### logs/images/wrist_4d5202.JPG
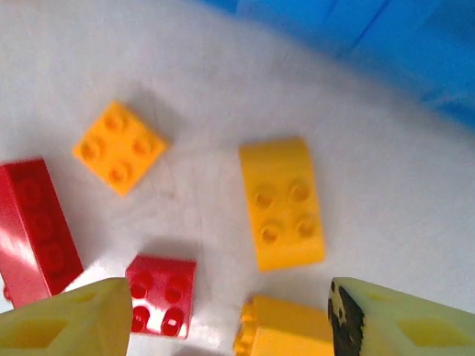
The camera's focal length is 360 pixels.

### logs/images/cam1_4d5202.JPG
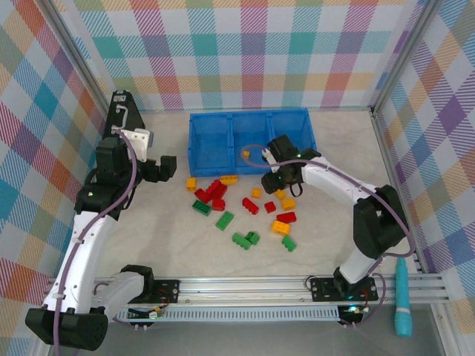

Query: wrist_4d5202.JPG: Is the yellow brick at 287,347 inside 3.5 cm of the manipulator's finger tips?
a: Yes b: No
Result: b
